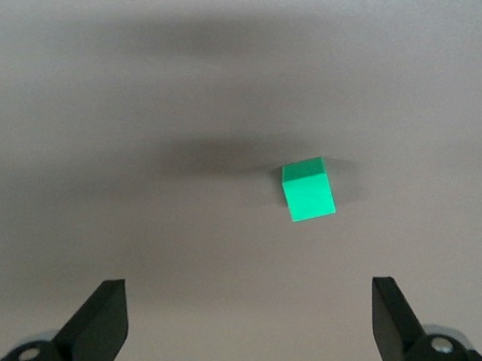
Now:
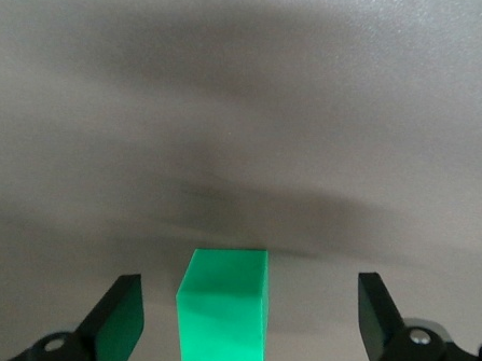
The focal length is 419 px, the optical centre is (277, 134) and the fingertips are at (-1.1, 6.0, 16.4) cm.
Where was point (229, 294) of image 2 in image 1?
[308, 176]
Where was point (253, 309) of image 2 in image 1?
[323, 181]
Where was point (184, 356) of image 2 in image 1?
[293, 215]
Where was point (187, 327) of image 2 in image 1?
[291, 198]
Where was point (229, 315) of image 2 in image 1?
[311, 187]
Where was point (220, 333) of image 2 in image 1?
[310, 198]
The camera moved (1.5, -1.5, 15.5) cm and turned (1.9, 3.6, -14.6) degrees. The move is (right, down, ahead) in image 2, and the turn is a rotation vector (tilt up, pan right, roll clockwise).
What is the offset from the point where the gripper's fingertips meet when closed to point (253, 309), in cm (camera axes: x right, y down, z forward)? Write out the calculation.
In image 1: (323, 181)
Lens distortion: small
Without the rotation = (323, 181) rotated by (-1.9, -3.6, 14.6) degrees = (282, 202)
Parallax in y = 202 − 309 = -107 px
Pixels from centre = 202 − 134 = 68 px
Depth = (focal length × move down − pixels from centre × move ahead) / parallax = (419 × (-1.5) − 68 × 15.5) / (-107) = (-628.5 − 1054) / (-107) = -1682.5 / (-107) = 15.7 cm
Right of the camera = (x − centre x) × depth / focal length = (253 − 277) × 15.7 / 419 = -0.9 cm
Down from the camera = (y − centre y) × depth / focal length = (309 − 134) × 15.7 / 419 = 6.6 cm
From the fingertips = (right, down, depth) − fingertips = (-0.9, 6.6, 15.7) − (-1.1, 6.0, 16.4) = (0.2, 0.6, -0.7) cm
Between the fingers? yes
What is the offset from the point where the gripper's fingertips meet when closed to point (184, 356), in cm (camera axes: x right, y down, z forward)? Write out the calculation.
In image 1: (293, 215)
Lens distortion: small
Without the rotation = (293, 215) rotated by (-1.9, -3.6, 14.6) degrees = (244, 228)
Parallax in y = 228 − 356 = -128 px
Pixels from centre = 228 − 134 = 94 px
Depth = (focal length × move down − pixels from centre × move ahead) / parallax = (419 × (-1.5) − 94 × 15.5) / (-128) = (-628.5 − 1457) / (-128) = -2085.5 / (-128) = 16.3 cm
Right of the camera = (x − centre x) × depth / focal length = (184 − 277) × 16.3 / 419 = -3.6 cm
Down from the camera = (y − centre y) × depth / focal length = (356 − 134) × 16.3 / 419 = 8.6 cm
From the fingertips = (right, down, depth) − fingertips = (-3.6, 8.6, 16.3) − (-1.1, 6.0, 16.4) = (-2.5, 2.6, -0.1) cm
Between the fingers? no
